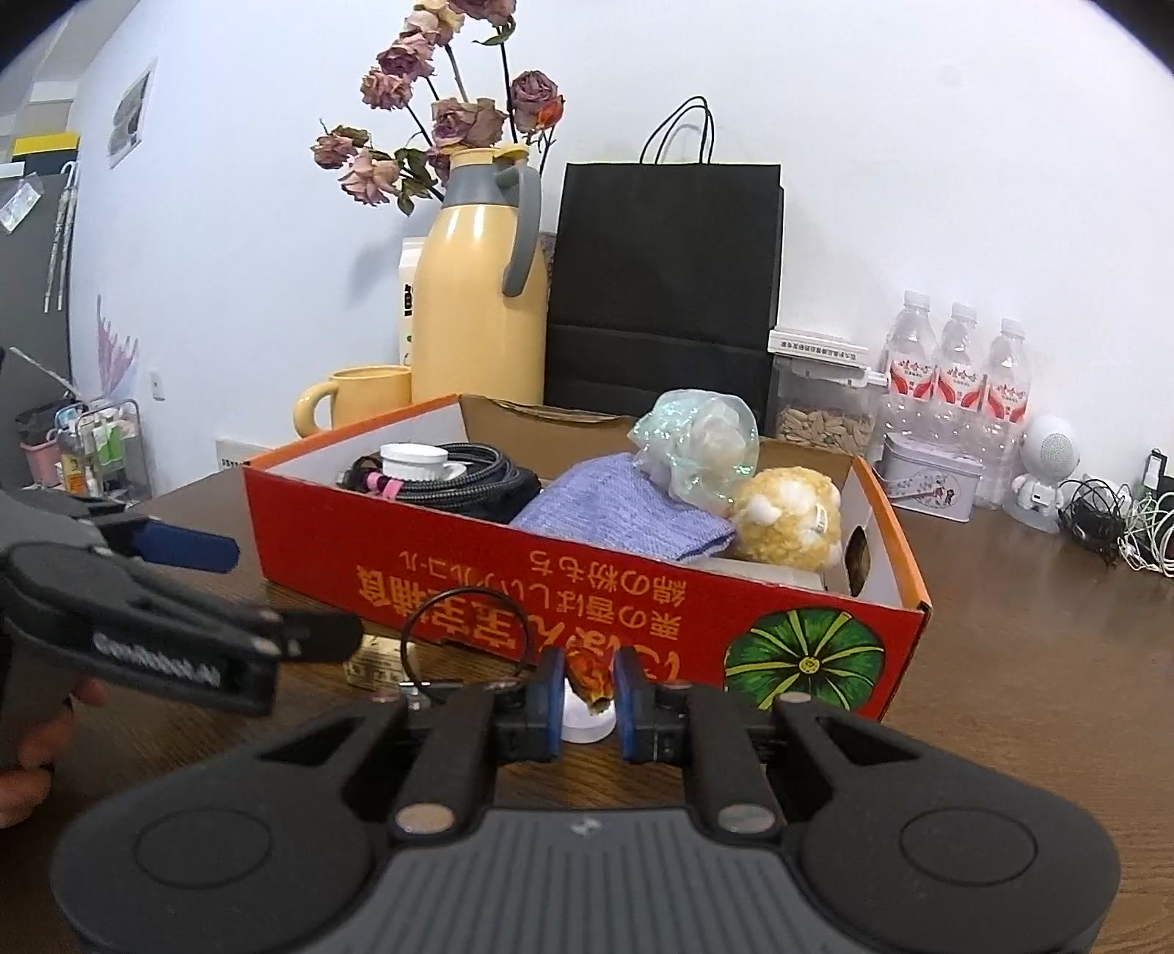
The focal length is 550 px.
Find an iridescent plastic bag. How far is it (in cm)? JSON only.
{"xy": [698, 439], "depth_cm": 26.1}
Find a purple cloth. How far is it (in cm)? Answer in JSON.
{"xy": [601, 505], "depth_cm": 27.2}
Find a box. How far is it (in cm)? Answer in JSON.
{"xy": [373, 558], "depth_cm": 23.5}
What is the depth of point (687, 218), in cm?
50.1
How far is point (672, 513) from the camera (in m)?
0.269
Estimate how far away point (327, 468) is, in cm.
31.3
